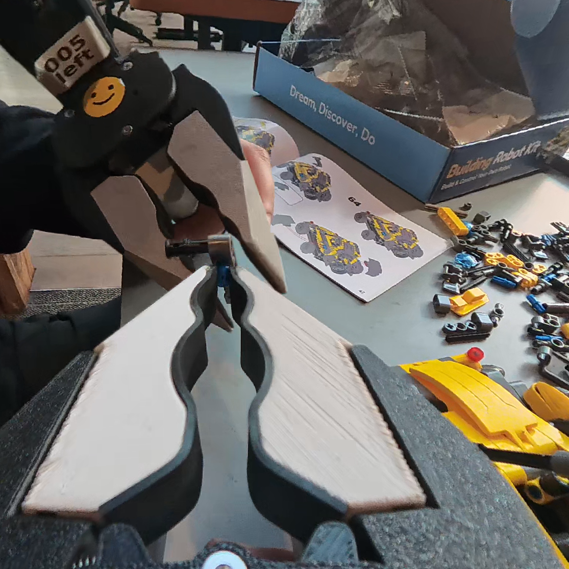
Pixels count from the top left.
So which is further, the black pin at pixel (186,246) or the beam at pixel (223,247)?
black pin

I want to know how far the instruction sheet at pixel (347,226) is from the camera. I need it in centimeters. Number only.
37.2

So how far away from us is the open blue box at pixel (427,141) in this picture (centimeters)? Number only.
40.6

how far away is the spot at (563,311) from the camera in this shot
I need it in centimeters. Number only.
32.8

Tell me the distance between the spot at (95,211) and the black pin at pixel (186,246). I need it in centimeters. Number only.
6.5

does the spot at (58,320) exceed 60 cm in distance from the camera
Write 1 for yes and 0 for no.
0

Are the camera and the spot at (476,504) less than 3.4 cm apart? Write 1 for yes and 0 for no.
0

